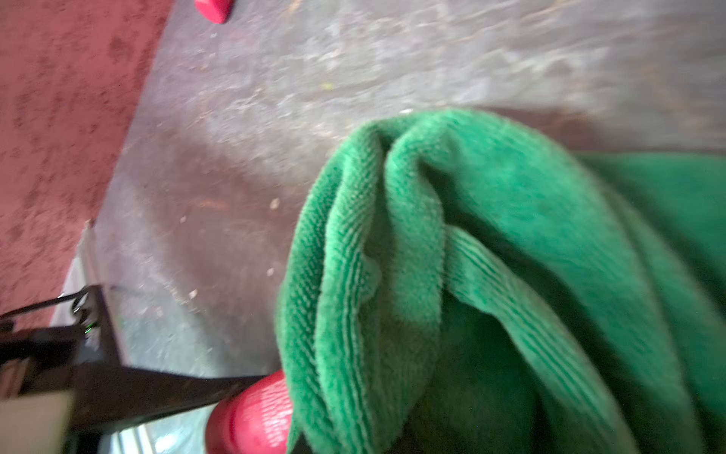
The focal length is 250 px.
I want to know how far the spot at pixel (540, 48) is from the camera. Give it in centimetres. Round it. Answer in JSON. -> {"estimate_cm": 10}
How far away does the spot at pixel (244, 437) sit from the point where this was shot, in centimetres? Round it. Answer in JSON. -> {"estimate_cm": 11}
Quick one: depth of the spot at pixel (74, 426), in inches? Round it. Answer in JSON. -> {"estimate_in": 4}
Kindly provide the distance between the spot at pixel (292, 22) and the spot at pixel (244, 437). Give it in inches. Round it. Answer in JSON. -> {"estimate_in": 10}
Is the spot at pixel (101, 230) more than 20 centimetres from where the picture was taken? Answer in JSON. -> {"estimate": true}
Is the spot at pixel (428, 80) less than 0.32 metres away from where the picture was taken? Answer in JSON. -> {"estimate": true}
